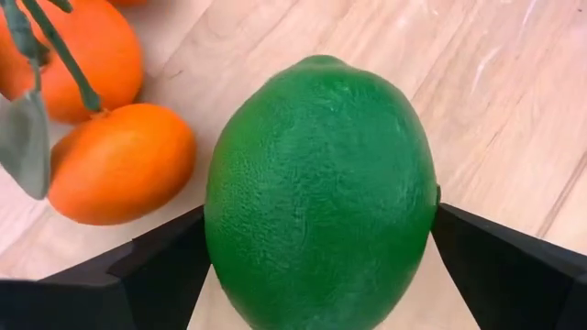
Find the displacement vector from the gripper fingertips to the oranges, in inches, with components along the camera axes, x right, y up, z backward.
Answer:
(-2.3, 0.9, 1.3)
Give three numbers, x, y, z, in inches: the position of the green lime relative to the camera, with axes x right, y up, z backward.
Answer:
(0.2, 0.0, -2.8)
